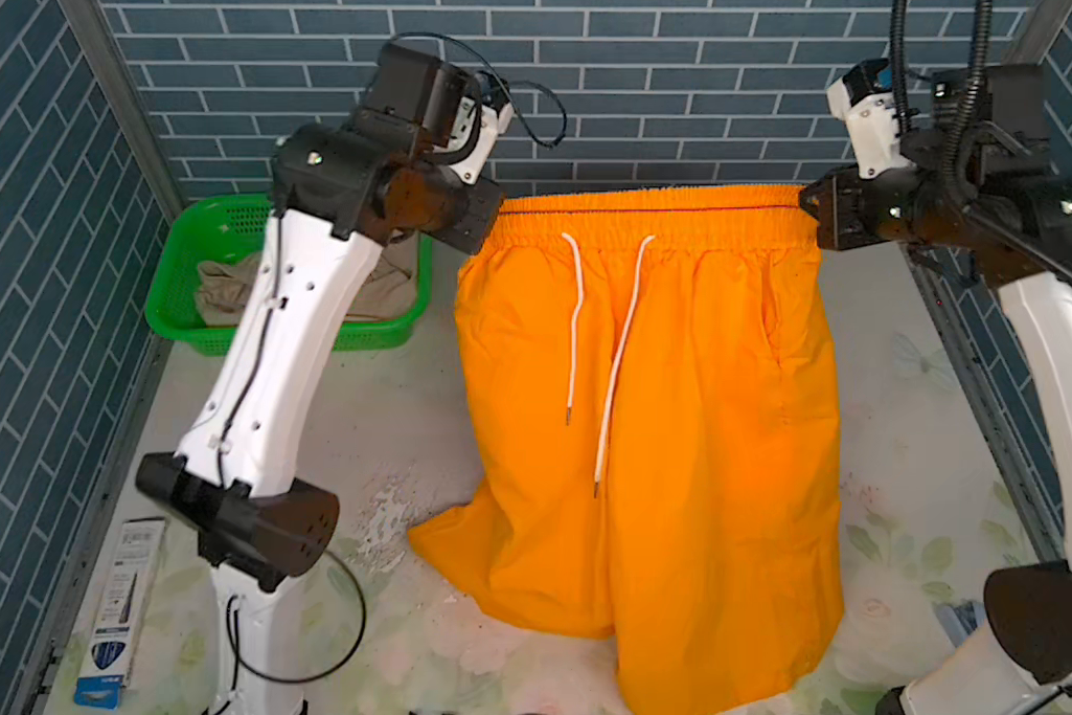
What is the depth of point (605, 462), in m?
0.75
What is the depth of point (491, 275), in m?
0.76
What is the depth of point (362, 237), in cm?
50.1
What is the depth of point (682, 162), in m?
1.18
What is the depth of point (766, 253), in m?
0.73
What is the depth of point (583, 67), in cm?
105.7
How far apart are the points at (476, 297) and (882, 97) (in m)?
0.41
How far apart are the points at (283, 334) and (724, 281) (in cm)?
44.5
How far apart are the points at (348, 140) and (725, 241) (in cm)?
39.0
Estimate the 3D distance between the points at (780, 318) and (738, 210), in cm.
11.1
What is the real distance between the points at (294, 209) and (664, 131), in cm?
76.4
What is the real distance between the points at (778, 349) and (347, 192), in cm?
45.6
